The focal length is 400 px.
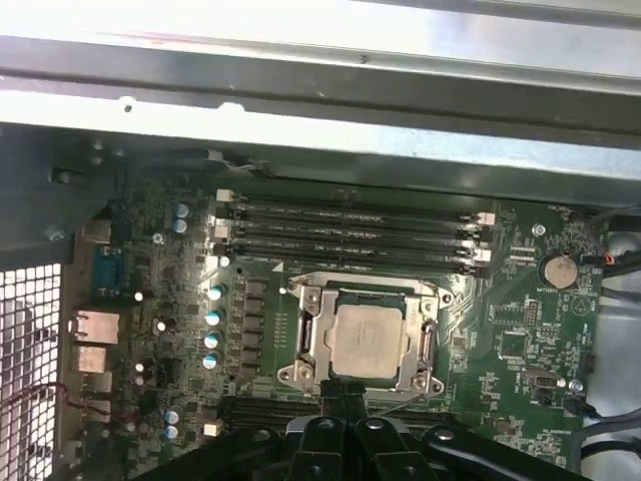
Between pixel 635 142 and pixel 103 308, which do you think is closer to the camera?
pixel 635 142

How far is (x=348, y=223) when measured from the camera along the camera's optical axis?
0.779ft

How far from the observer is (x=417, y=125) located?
0.291 feet

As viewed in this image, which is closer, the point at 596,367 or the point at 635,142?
the point at 635,142

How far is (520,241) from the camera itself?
241 mm

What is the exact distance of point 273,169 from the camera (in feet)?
0.76

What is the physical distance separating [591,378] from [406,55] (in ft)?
0.78

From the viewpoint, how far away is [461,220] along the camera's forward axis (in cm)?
23.6

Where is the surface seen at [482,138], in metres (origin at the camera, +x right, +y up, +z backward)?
(0.037, 0.024, -0.089)

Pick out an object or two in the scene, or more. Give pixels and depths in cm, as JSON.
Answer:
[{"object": "cpu", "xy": [366, 341], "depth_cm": 23.5}, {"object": "cover", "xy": [312, 346], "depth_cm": 23.6}]

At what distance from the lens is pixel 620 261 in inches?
9.86

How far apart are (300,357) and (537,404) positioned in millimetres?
152

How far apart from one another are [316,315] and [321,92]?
6.55 inches

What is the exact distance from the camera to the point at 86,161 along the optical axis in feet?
0.55

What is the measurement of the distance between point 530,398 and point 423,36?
0.24 metres

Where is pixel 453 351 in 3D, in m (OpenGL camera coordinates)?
(0.083, -0.065, -0.244)

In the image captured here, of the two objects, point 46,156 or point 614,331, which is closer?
point 46,156

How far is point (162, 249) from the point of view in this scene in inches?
9.39
